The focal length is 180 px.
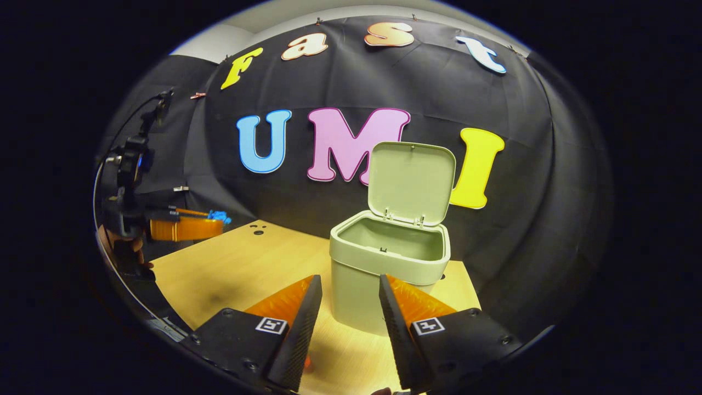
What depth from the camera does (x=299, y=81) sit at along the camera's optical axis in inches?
20.16

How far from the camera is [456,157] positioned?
1.521 feet

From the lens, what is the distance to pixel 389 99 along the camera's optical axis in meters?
0.46

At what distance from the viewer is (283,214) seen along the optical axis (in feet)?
2.57

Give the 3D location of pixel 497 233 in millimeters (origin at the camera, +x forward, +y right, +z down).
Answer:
(498, 574, 137)

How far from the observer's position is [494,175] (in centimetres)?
43.1

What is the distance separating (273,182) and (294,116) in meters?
0.34

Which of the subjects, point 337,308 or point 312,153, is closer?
point 337,308

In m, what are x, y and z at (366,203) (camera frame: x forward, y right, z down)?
(0.625, 0.054, 0.003)

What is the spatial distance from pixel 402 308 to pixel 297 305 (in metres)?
0.07

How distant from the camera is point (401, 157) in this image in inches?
14.21

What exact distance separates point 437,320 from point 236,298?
1.616 ft

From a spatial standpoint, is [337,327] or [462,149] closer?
[337,327]

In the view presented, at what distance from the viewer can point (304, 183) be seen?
675 mm

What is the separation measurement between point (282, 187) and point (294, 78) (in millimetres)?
542

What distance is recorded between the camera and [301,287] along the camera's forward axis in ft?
0.39

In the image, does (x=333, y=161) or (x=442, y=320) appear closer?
(x=442, y=320)
